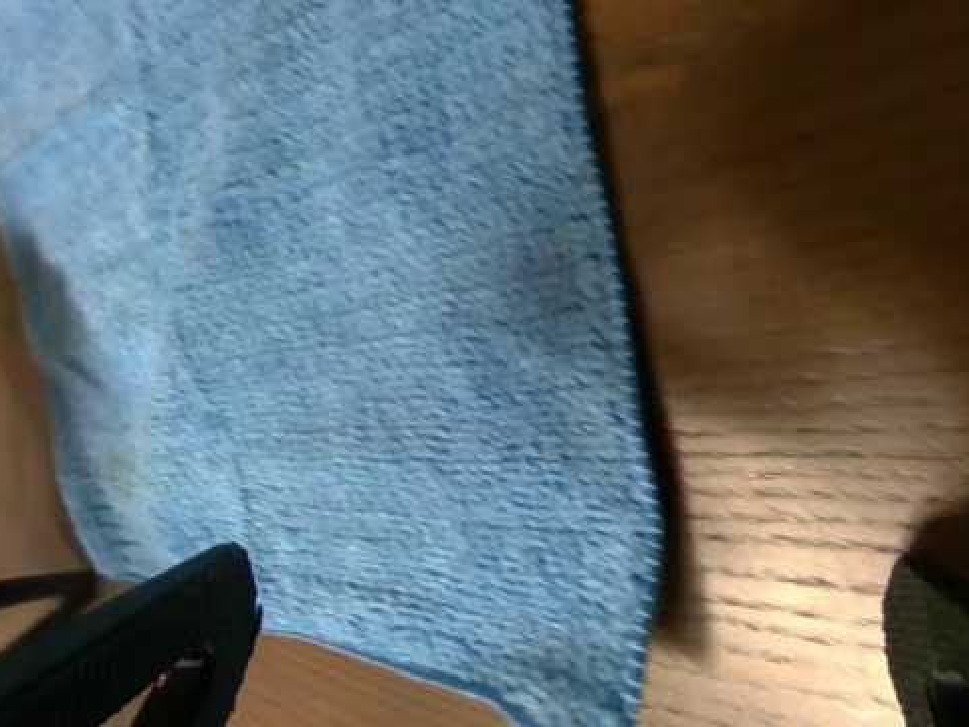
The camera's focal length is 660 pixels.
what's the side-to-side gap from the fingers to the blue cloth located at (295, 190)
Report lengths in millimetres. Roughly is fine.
Left 66 mm
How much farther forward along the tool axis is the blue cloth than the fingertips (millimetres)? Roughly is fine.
90 mm
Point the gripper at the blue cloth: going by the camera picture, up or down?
Up
